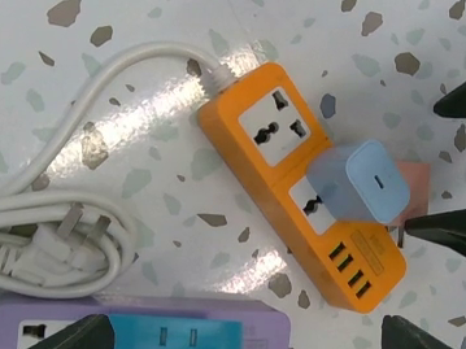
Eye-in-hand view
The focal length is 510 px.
Hit the pale blue plug sideways toward the farthest side edge of the frame. Which way is that, right or left?
Answer: Left
In this frame rotated by 180 degrees, is the orange power strip to the left or right of the pale blue plug?
Answer: Right
Does a band rising from the image's bottom edge touch the orange power strip before it touches the pale blue plug?
Answer: No
